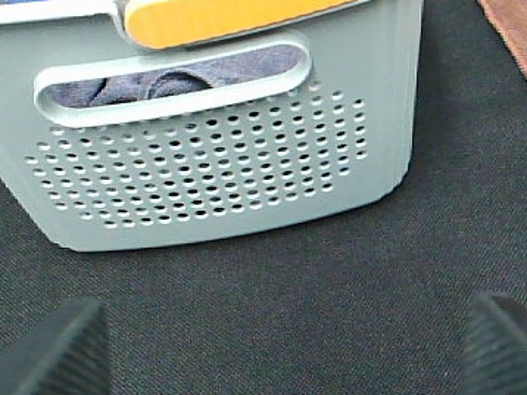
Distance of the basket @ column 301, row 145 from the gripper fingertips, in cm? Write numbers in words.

Twenty-six centimetres

